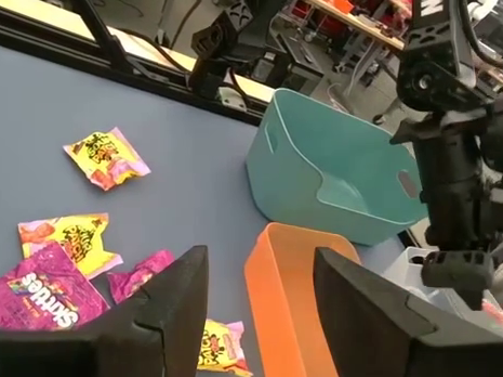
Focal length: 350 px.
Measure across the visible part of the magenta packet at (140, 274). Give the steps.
True size ≈ 7.3 cm
Edges: (110, 290), (173, 258)
Apparent size = √((173 - 110)² + (290 - 258)²) = 71 px
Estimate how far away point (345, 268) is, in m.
0.087
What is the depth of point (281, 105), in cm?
51.9
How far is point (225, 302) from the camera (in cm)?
36.8
